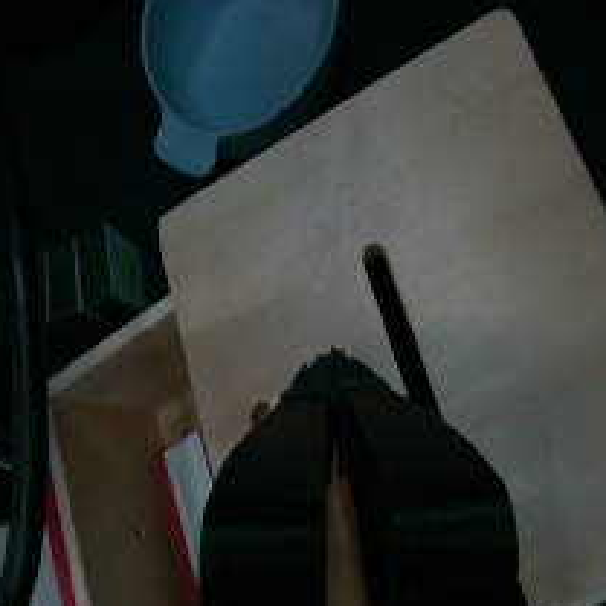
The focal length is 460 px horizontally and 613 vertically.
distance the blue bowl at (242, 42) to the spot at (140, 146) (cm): 8.8
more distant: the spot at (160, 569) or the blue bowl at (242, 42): blue bowl at (242, 42)
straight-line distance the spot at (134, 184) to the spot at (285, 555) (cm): 28.1
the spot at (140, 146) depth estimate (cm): 31.7
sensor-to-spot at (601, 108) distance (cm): 25.0
